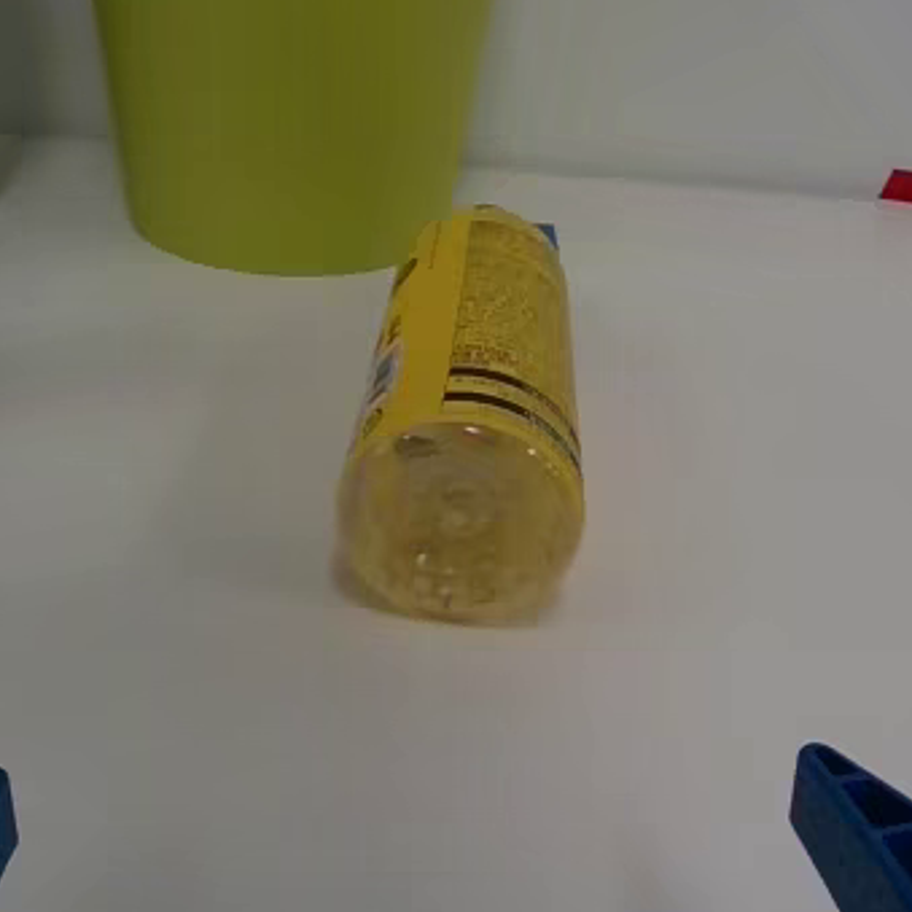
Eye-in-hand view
[INFO] the bottle at [464, 458] real width: 0.056 m
[INFO] depth to the bottle at [464, 458]: 0.256 m
